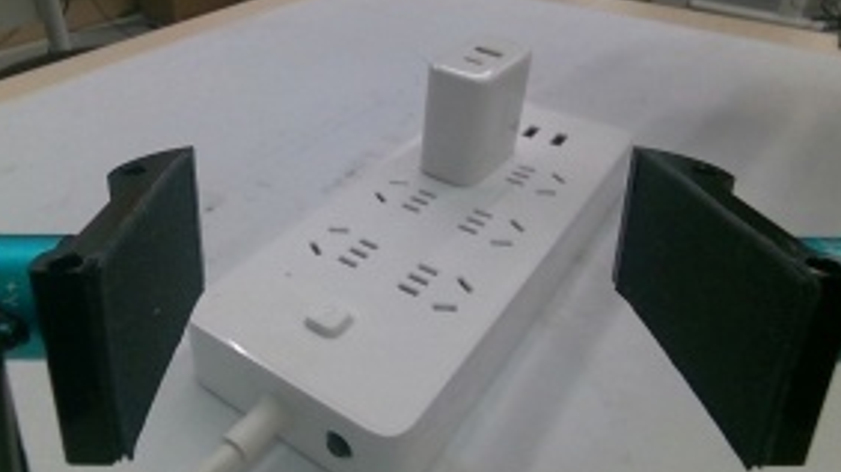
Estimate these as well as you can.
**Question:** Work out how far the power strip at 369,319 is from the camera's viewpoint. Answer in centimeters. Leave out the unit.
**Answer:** 20.6

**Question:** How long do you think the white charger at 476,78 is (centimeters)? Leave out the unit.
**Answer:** 6.2

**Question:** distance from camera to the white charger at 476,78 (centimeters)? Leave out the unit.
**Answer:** 24.6

